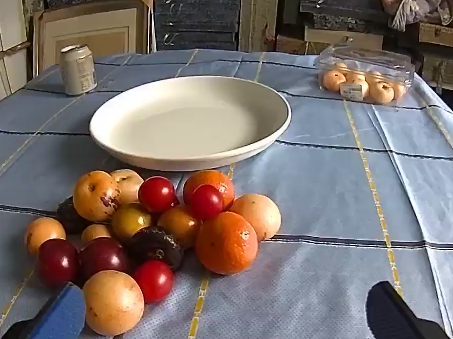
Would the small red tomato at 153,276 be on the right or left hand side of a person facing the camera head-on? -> right
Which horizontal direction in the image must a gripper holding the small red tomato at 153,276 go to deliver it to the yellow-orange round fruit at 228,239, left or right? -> right
